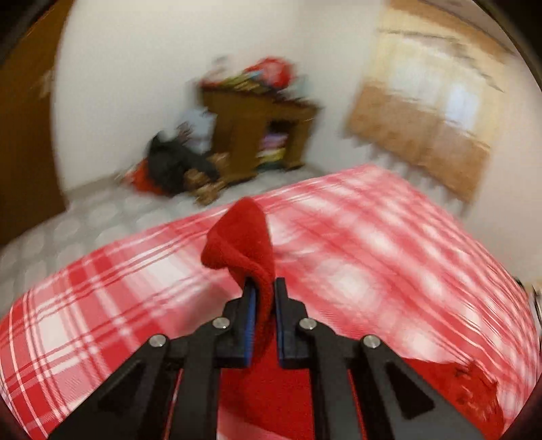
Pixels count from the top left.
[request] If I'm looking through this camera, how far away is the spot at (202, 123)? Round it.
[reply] 1.4 meters
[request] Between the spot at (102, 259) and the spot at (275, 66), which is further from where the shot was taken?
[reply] the spot at (275, 66)
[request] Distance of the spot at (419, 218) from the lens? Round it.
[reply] 0.6 meters
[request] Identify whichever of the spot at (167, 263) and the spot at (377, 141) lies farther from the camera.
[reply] the spot at (377, 141)
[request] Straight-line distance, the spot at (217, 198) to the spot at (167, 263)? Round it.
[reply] 1.3 meters
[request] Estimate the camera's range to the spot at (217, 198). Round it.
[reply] 1.4 meters
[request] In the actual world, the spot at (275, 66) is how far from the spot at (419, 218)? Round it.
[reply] 1.8 meters
